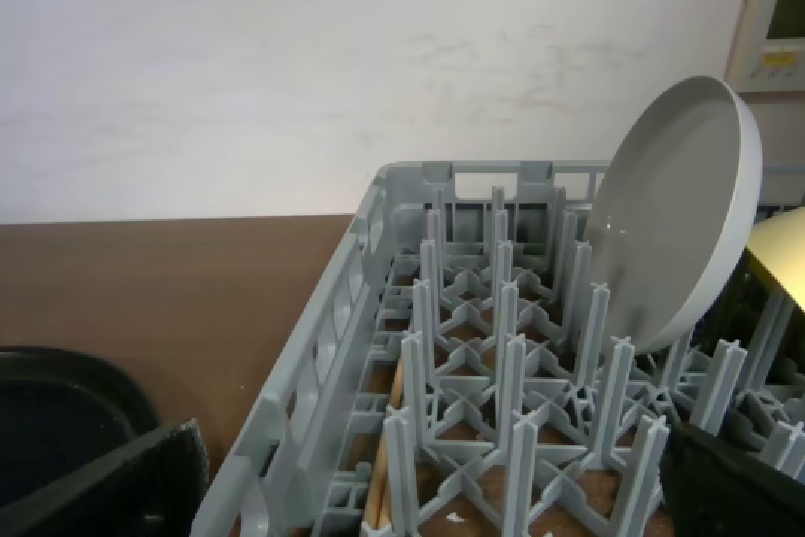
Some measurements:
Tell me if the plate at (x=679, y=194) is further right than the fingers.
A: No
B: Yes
B
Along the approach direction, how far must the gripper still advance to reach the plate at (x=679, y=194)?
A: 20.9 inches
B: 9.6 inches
B
